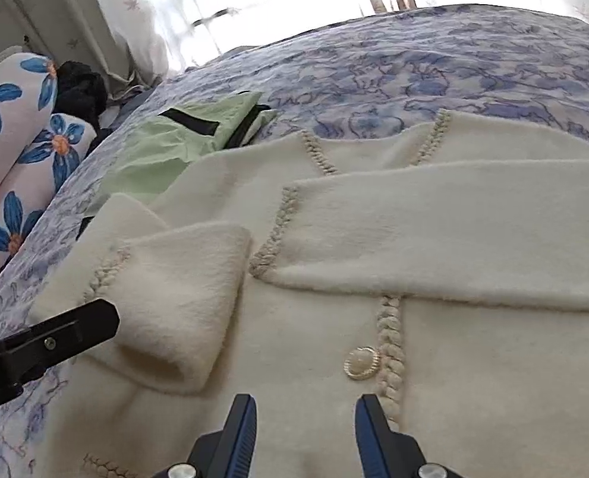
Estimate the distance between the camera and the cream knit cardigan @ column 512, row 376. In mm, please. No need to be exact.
It's roughly 167 millimetres from the lens.
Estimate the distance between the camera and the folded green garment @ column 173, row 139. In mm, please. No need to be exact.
It's roughly 586 millimetres from the lens.
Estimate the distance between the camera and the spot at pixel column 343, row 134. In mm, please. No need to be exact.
It's roughly 463 millimetres from the lens.
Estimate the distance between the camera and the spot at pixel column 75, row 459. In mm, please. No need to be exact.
It's roughly 207 millimetres from the lens.
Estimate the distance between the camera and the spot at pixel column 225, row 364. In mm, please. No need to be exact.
It's roughly 237 millimetres from the lens.
